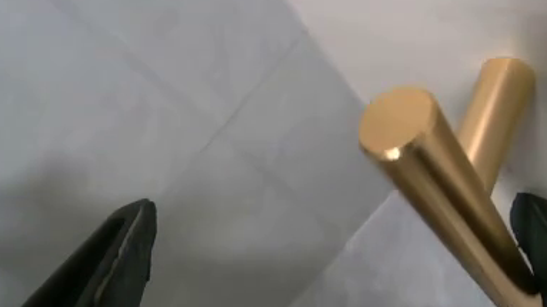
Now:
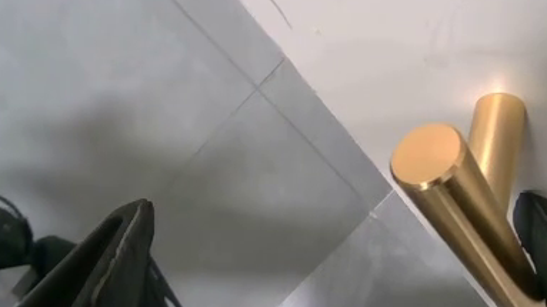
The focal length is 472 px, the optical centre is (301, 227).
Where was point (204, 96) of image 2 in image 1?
[158, 148]
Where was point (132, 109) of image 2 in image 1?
[79, 166]
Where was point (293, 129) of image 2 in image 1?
[257, 173]
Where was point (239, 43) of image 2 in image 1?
[192, 92]
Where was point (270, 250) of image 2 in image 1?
[242, 291]
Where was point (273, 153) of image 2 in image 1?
[238, 198]
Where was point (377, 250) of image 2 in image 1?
[354, 285]
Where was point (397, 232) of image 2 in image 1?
[374, 266]
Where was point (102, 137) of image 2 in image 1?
[49, 196]
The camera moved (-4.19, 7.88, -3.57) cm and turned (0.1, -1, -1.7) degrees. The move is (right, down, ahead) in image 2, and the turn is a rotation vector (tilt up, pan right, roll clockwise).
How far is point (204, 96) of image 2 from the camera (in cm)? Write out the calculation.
Same point in image 1: (158, 148)
Lens distortion: small
Corrected for the turn = (158, 148) rotated by (-0.1, 1, 1.7) degrees = (169, 145)
Disparity in y = 145 - 96 = 49 px
Pixels from centre = 145 - 227 = -82 px
Depth = (focal length * move down - pixels from centre * move ahead) / disparity = (472 * 7.88 - (-82) * (-3.57)) / 49 = (3719.36 - 292.74) / 49 = 3426.62 / 49 = 69.9 cm
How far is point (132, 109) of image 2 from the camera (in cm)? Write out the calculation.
Same point in image 1: (79, 166)
Lens distortion: small
Corrected for the turn = (79, 166) rotated by (-0.1, 1, 1.7) degrees = (91, 161)
Disparity in y = 161 - 109 = 52 px
Pixels from centre = 161 - 227 = -66 px
Depth = (focal length * move down - pixels from centre * move ahead) / disparity = (472 * 7.88 - (-66) * (-3.57)) / 52 = (3719.36 - 235.62) / 52 = 3483.74 / 52 = 67.0 cm
